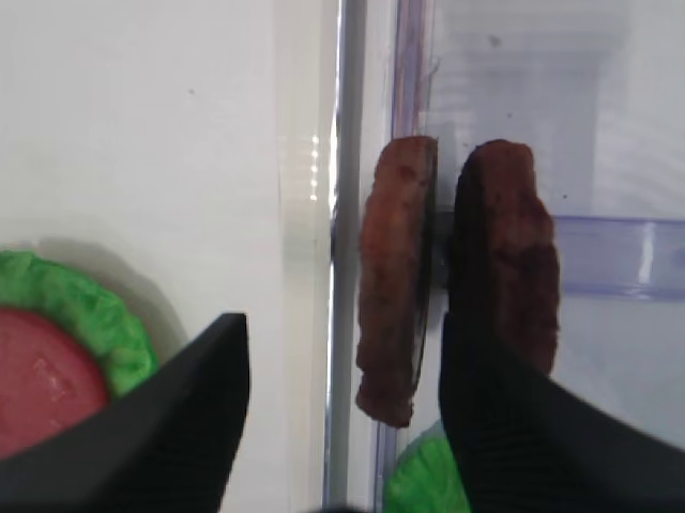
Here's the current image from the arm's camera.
**Question:** What distance is the surface at (x=603, y=87) from the camera at?
**Answer:** approx. 208 mm

**Question:** Tell me the distance between the surface at (x=202, y=312) and the surface at (x=603, y=87).
**Answer:** approx. 190 mm

**Question:** If I'm looking through this camera, how far away is the surface at (x=202, y=312)?
**Answer:** approx. 231 mm

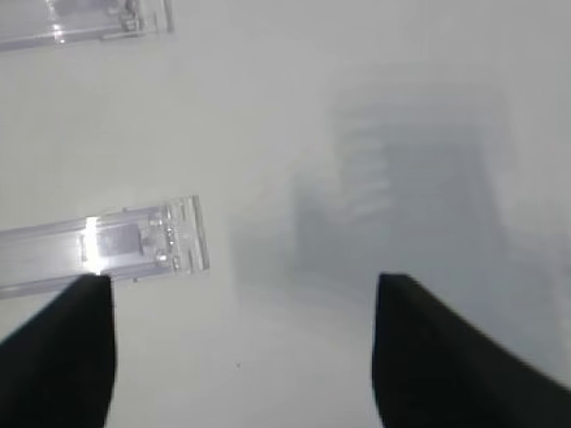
**Question:** What distance is the surface at (x=197, y=125) from the camera at?
**Answer:** approx. 320 mm

**Question:** Tell me the distance between the surface at (x=566, y=253) and the surface at (x=535, y=230).
**Answer:** approx. 19 mm

**Question:** If I'm looking through this camera, how far away is the surface at (x=135, y=203)?
**Answer:** approx. 319 mm

